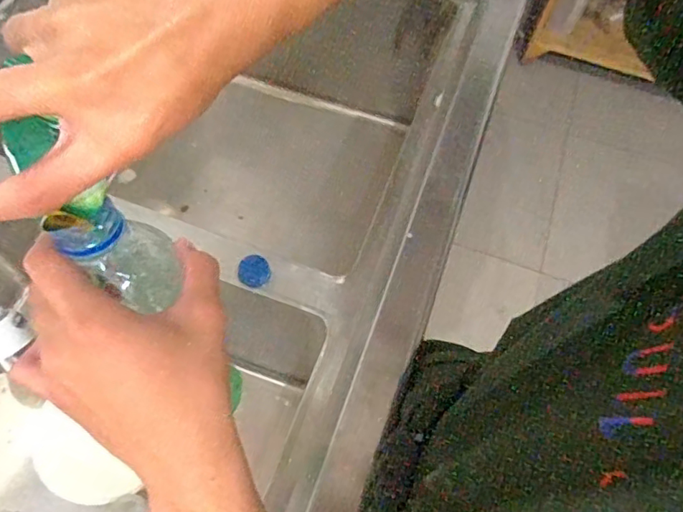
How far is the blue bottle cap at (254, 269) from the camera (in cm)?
55.4
